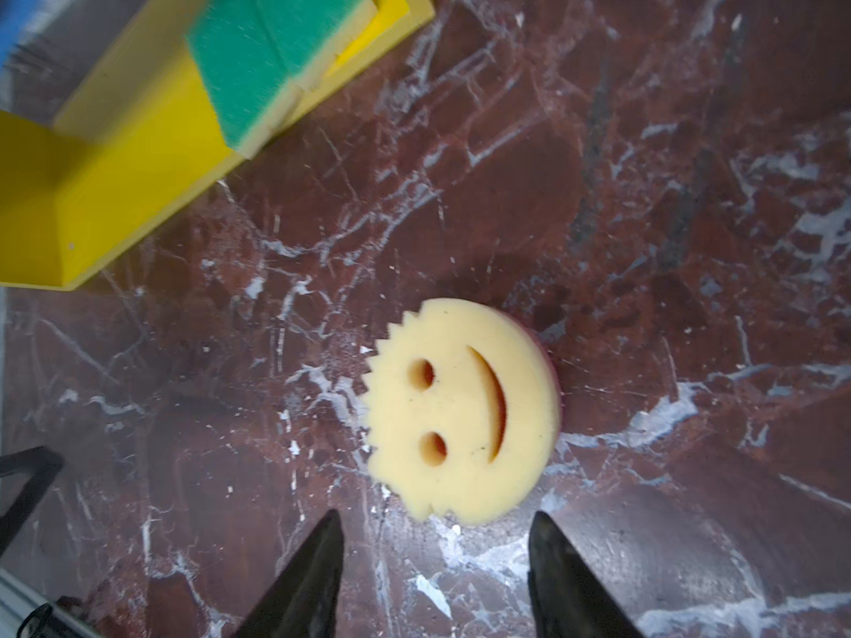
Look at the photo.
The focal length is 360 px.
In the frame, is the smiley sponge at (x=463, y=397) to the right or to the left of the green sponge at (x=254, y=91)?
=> right
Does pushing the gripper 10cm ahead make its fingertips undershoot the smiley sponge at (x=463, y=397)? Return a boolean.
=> false
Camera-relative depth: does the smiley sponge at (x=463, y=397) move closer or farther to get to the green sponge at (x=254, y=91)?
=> farther
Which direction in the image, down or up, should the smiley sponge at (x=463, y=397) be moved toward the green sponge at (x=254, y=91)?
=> up
